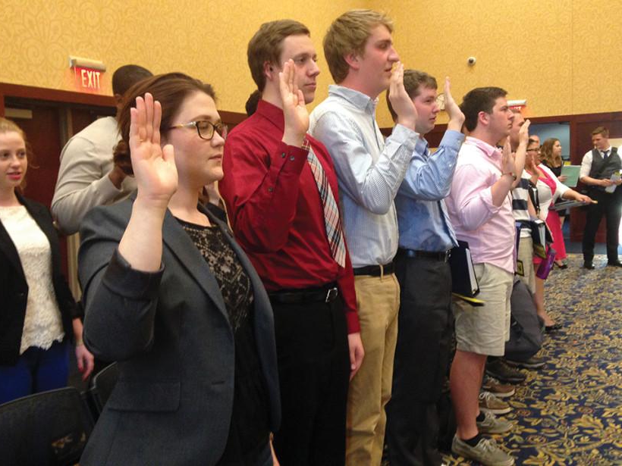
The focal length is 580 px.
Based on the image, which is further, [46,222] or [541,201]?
[541,201]

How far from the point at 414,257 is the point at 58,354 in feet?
4.54

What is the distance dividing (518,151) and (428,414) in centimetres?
135

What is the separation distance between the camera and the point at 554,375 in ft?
12.3

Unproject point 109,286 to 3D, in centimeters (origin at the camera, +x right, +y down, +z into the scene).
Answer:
(-33, 9, 96)

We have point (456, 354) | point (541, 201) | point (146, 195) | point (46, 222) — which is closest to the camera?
point (146, 195)

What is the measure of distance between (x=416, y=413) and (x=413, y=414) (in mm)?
13

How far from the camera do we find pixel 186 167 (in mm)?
1282

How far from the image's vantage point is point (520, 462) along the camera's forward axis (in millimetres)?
2616

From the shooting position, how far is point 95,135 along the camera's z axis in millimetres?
2279

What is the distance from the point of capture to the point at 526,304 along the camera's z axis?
3.25 metres

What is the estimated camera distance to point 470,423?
2676 millimetres

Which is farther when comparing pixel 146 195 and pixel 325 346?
pixel 325 346

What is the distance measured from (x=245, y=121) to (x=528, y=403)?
247 cm

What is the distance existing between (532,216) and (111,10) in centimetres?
381

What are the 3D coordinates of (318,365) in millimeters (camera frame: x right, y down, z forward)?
(23, 385, 1681)

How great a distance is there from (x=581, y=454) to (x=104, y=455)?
2.36 metres

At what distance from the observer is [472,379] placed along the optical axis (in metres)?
2.70

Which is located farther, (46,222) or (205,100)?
(46,222)

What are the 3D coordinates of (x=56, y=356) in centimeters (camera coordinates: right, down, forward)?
(-93, 45, 213)

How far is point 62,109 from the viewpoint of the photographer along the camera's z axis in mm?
4708

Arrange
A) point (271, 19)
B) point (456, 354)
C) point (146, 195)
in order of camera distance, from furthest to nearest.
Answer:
point (271, 19)
point (456, 354)
point (146, 195)

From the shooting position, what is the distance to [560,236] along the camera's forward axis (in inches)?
217
